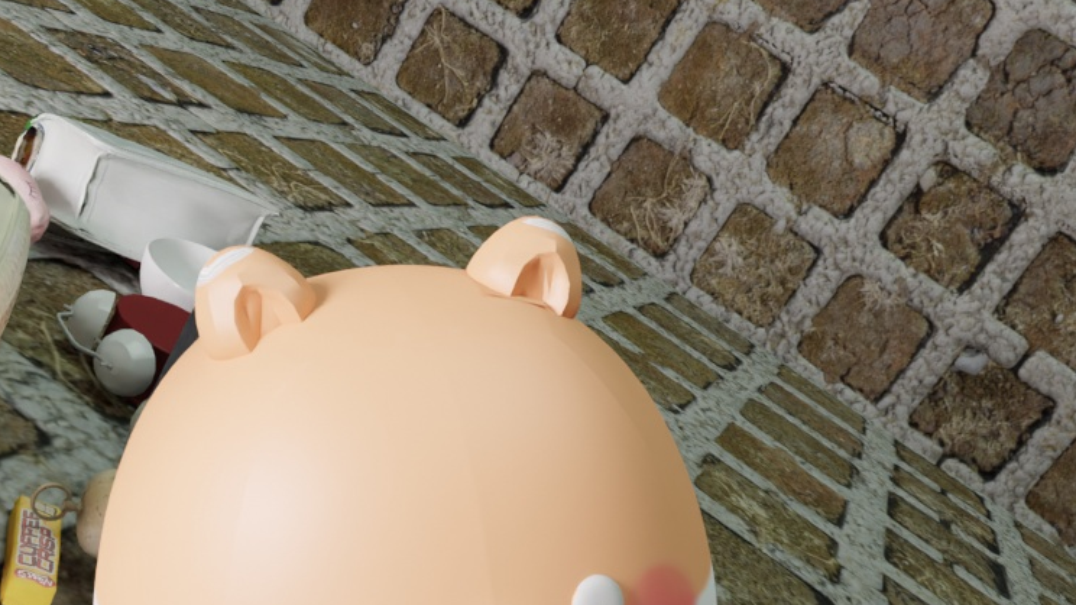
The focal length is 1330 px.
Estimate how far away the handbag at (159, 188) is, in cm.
112.3
